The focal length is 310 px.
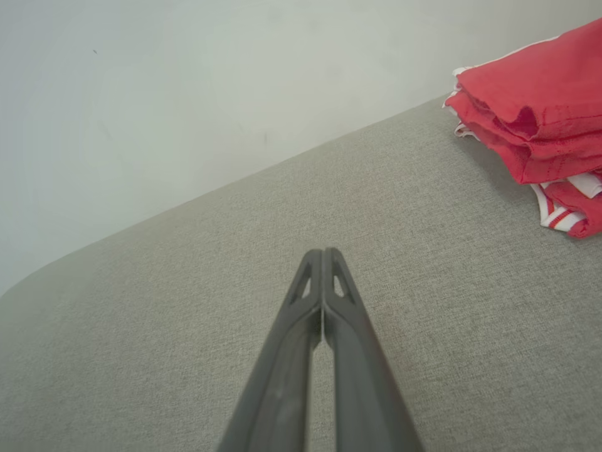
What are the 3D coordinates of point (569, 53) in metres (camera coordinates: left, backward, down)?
(-0.185, -0.196, -0.121)

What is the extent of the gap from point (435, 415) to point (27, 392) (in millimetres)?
344

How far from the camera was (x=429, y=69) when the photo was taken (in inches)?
21.42

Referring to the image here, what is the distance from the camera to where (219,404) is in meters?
0.187

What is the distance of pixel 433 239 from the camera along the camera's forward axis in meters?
0.207

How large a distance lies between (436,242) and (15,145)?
0.815 metres

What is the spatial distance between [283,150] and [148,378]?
49.3 cm

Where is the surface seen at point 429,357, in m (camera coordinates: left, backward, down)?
(-0.069, -0.153, 0.070)

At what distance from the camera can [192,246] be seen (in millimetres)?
345

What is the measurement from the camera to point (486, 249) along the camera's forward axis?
18.3cm

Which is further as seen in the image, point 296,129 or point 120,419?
point 296,129

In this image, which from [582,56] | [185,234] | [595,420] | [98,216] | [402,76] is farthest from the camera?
[98,216]

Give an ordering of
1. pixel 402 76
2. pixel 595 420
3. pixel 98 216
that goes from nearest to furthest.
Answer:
pixel 595 420 < pixel 402 76 < pixel 98 216

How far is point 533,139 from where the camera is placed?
16.4cm

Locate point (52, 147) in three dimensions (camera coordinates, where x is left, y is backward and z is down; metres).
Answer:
(0.487, -0.656, -0.153)

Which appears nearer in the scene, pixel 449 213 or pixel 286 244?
pixel 449 213

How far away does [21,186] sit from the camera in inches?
27.74

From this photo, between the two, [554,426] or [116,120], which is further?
[116,120]

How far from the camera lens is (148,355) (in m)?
0.244

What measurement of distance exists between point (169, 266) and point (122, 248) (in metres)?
0.143

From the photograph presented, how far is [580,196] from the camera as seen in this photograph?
166 mm

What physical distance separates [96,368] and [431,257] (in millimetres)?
281

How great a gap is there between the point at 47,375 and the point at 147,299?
0.106 metres
